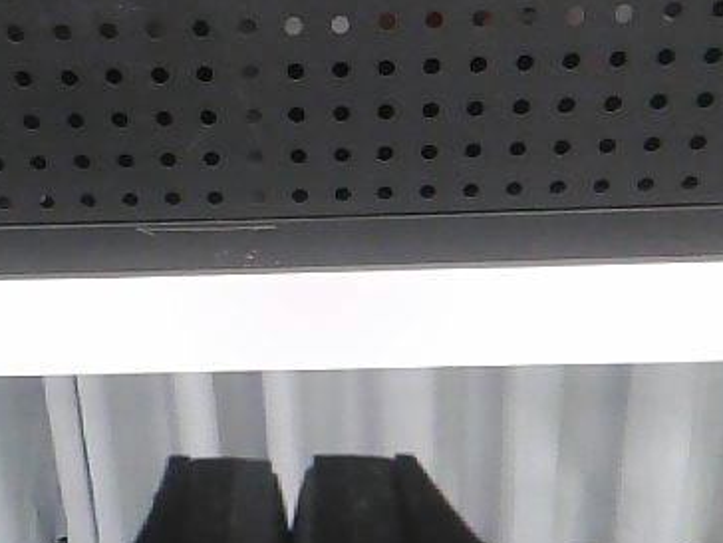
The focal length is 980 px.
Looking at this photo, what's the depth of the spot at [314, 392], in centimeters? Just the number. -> 124.2
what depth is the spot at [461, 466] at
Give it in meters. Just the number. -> 1.344
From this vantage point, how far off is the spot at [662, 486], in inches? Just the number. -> 51.3
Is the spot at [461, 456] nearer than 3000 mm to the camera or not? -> yep
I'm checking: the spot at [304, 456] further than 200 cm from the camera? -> nope
